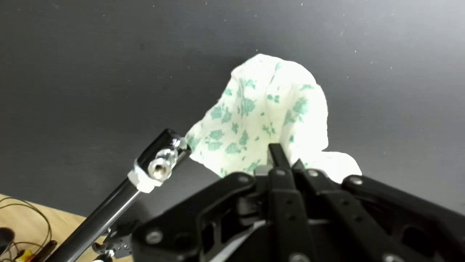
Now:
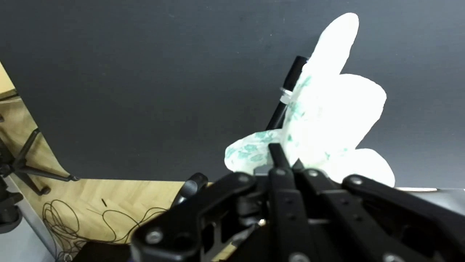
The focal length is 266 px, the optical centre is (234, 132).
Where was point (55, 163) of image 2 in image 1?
out of view
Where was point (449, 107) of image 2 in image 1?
hidden
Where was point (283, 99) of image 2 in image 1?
[131, 176]
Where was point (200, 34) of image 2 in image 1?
[88, 41]
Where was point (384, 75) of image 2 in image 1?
hidden
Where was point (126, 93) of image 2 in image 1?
out of view
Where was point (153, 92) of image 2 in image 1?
[7, 85]
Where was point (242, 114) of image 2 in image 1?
[118, 148]
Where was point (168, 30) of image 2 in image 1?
[46, 18]
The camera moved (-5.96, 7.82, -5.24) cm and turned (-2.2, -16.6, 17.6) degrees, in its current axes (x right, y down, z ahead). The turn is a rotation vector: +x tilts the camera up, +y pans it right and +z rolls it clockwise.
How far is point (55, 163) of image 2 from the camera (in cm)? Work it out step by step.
In image 1: out of view, so can't triangulate
Depth ≈ 190.6 cm
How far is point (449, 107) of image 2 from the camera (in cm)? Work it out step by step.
In image 1: hidden, so can't triangulate
Depth ≈ 42.1 cm
